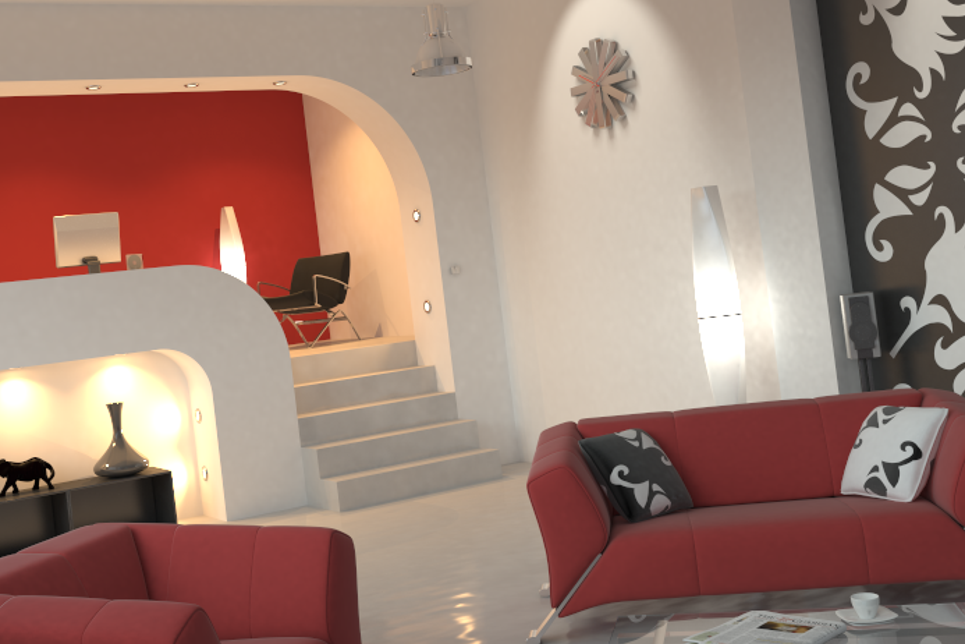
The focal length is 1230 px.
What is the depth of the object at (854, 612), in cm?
360.2
